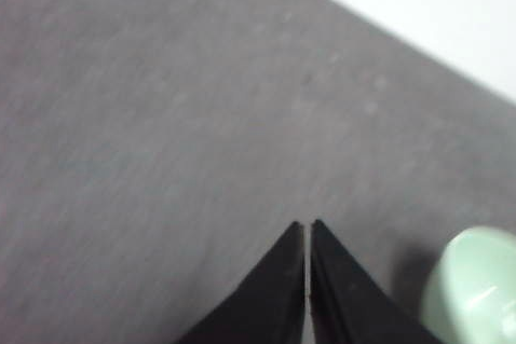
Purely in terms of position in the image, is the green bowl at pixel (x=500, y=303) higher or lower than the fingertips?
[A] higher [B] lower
B
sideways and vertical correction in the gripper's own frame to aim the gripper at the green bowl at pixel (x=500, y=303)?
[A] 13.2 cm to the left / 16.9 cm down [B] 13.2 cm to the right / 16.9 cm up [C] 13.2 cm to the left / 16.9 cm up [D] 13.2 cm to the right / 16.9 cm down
D
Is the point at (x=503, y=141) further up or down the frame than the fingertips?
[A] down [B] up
B
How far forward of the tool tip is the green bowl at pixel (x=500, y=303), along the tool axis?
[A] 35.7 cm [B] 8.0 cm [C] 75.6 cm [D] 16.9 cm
D
